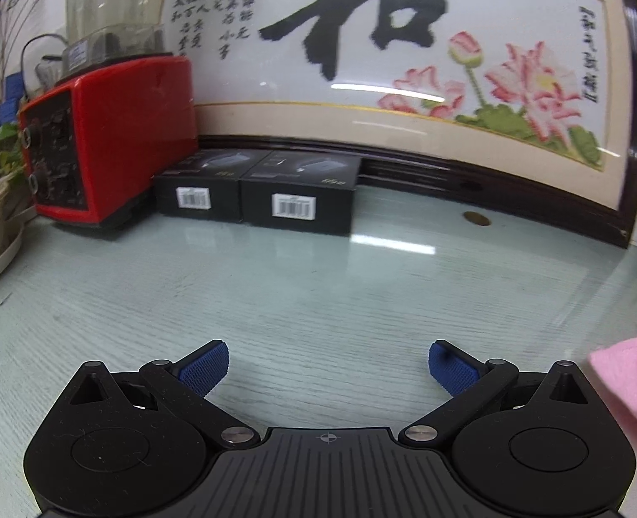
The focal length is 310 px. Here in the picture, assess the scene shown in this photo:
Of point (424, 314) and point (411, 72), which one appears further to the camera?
point (411, 72)

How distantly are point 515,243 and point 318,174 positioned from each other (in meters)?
0.22

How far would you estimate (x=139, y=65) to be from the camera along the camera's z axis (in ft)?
0.73

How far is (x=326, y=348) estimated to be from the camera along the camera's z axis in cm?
17.5

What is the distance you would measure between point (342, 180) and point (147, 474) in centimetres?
25.5

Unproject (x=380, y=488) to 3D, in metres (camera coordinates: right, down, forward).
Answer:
(0.011, 0.040, 0.043)

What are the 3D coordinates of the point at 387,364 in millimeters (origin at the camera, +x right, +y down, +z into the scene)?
(39, 59, 166)

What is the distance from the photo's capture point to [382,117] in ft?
1.14

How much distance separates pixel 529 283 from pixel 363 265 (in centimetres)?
15.1

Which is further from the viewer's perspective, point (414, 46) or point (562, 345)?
point (414, 46)

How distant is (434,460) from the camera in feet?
0.16

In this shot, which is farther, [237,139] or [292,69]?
[237,139]

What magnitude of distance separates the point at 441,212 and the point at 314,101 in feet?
0.68

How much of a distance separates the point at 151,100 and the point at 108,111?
0.193 ft

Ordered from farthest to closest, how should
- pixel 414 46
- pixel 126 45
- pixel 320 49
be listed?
pixel 320 49 > pixel 414 46 > pixel 126 45

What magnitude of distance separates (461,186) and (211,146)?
33.6cm

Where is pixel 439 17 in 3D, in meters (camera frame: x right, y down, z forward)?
(0.145, -0.300, 0.278)

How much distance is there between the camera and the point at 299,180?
0.857 ft

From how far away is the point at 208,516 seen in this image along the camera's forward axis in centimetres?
3.5

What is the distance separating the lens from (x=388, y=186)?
37.3 centimetres

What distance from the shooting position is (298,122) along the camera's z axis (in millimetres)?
375

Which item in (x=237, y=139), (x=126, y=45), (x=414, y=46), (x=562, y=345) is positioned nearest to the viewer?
(x=562, y=345)

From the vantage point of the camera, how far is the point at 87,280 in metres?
0.21
